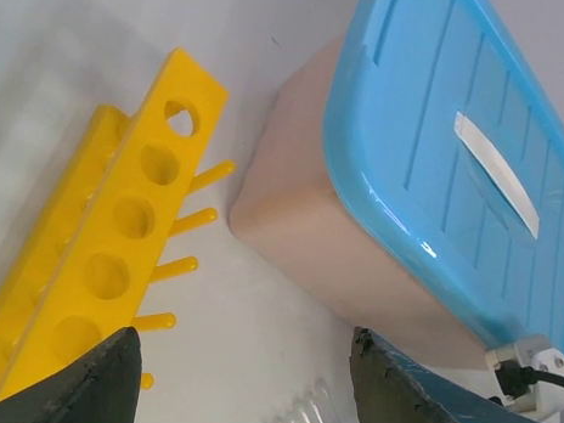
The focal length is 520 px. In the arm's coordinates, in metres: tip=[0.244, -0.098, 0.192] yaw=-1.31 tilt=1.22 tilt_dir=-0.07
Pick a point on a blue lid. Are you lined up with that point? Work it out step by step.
Blue lid: pixel (457, 167)
Going straight down, the gripper lands at: (23, 365)
Offset right in the image ≈ 0.215 m
Offset up in the image ≈ 0.129 m
Image right, in the arm's axes = (cos(yaw), sin(yaw)) = (cos(-1.31), sin(-1.31)) = (0.258, -0.966)
Image up, in the arm's axes = (-sin(yaw), cos(yaw)) = (0.966, 0.258)
Move = offset right × image right + offset up × image up = 0.215 × (0.258, -0.966) + 0.129 × (0.966, 0.258) = (0.180, -0.174) m
Target = tip + move = (0.244, -0.098) + (0.180, -0.174) = (0.424, -0.272) m
Length of the move = √(0.180² + (-0.174)²) = 0.250 m
Lined up (within 0.02 m)? 0.250 ≥ 0.02, so no
